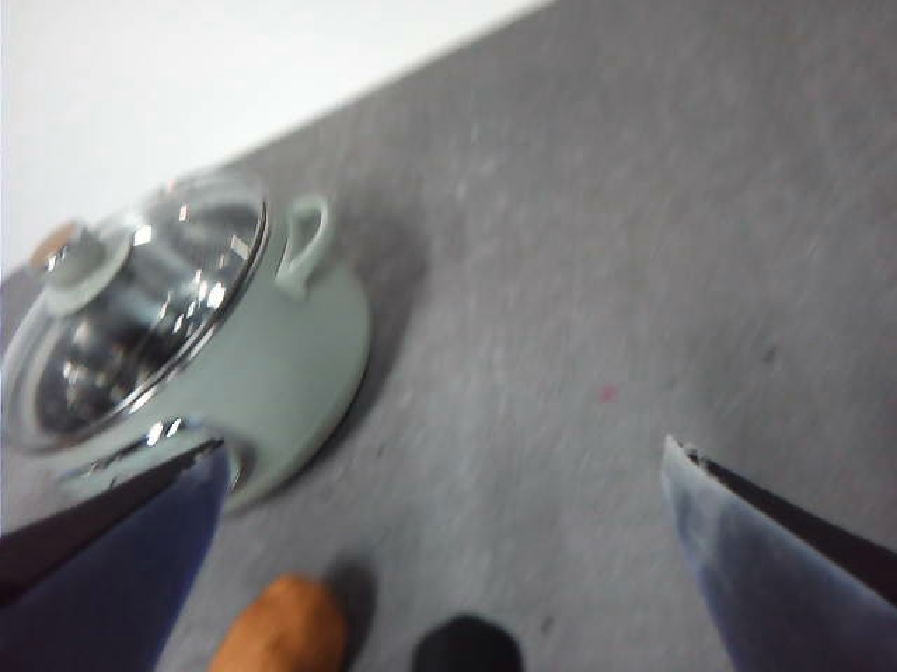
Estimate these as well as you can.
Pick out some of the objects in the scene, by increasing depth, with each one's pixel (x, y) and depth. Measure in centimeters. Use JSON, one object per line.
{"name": "orange object", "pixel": [296, 625], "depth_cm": 33.4}
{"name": "green pot with lid", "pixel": [261, 395], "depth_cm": 38.8}

